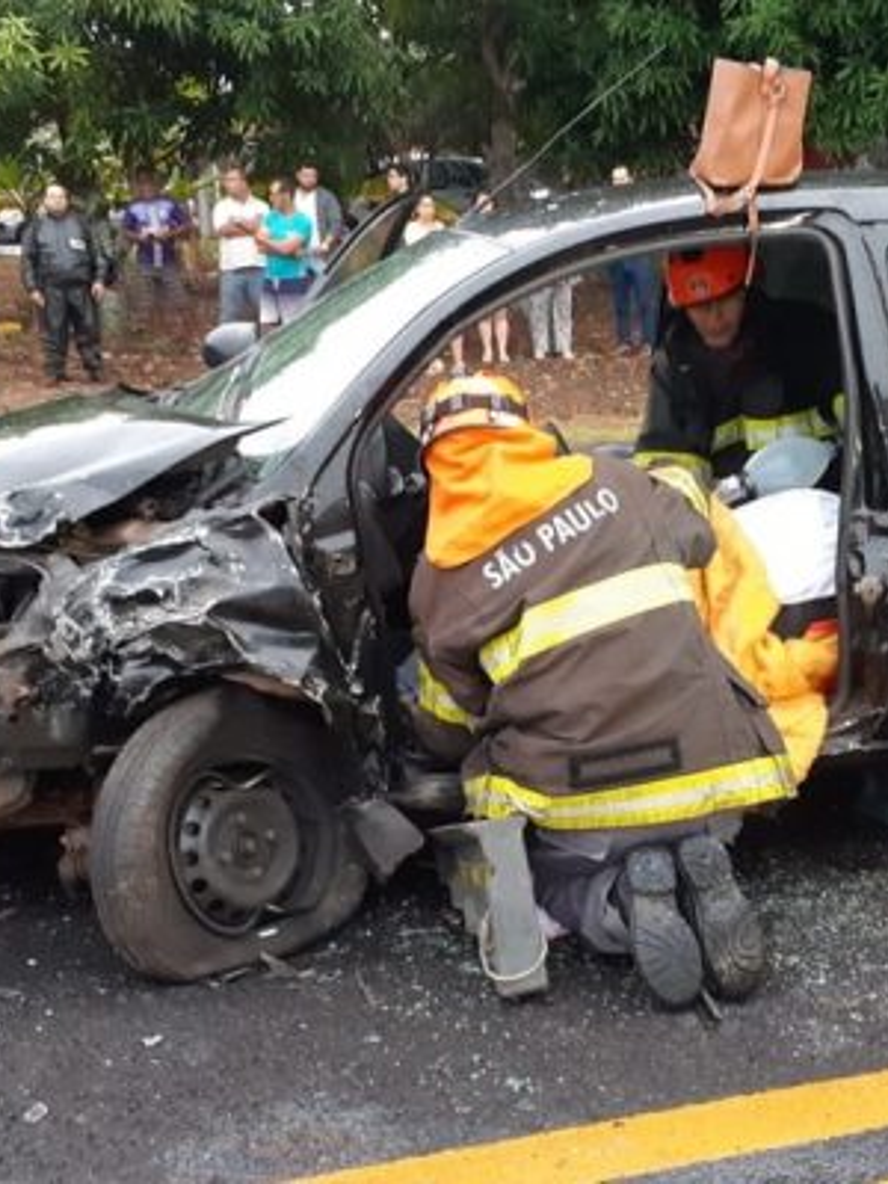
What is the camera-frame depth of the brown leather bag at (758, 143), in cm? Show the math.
Edge pixels: (785, 65), (749, 228)
True span parallel to the image plane ≈ 36.7 cm
Span in pixels = √((785 - 749)² + (228 - 65)²) = 167 px
Focal length ≈ 1840 px
Depth = focal length · true span / span in pixels = 1840 · 36.7 / 167 = 404.4 cm
